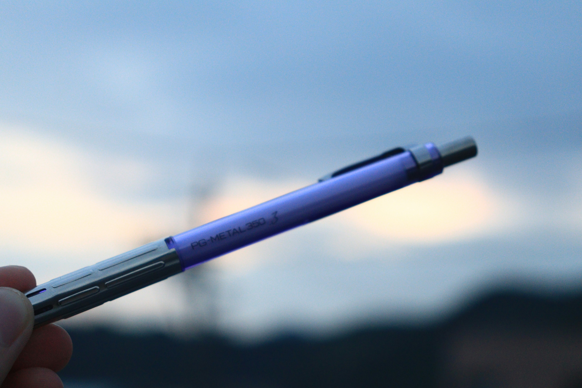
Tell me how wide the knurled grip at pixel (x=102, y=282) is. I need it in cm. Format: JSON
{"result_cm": 0.9}
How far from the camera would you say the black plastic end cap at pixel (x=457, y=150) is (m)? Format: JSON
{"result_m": 0.103}
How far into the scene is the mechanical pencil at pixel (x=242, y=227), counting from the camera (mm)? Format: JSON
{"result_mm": 99}
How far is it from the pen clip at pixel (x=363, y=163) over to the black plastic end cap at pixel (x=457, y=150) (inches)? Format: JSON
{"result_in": 0.9}
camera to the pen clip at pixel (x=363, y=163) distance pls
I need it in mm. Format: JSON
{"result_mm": 113}
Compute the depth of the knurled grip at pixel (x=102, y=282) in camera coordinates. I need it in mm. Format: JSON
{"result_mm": 96}
